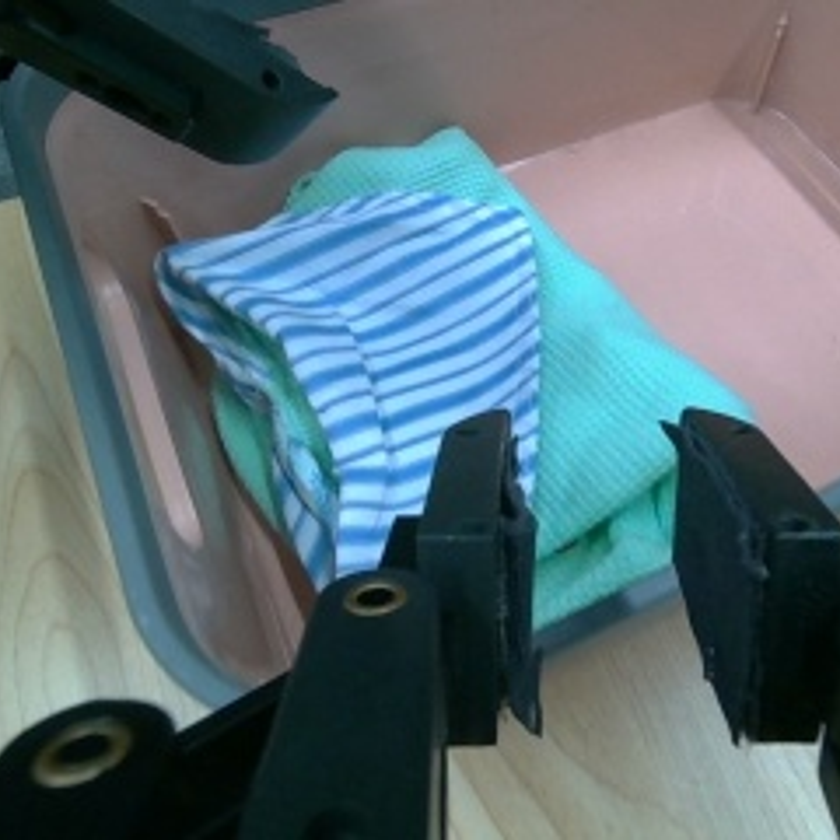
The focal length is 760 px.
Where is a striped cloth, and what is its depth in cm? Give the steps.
Pixel: (358, 306)
Opposite edges: (247, 418), (533, 287)
Span in pixels = sqrt((533 - 247)^2 + (418 - 287)^2) = 315 px
True span: about 9.3 cm
Depth = focal length * true span / span in pixels = 760 * 9.3 / 315 = 22.4 cm
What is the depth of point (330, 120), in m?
0.245
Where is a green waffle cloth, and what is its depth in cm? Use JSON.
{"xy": [621, 383], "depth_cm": 21.2}
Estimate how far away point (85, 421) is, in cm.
14.0
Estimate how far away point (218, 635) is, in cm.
13.4
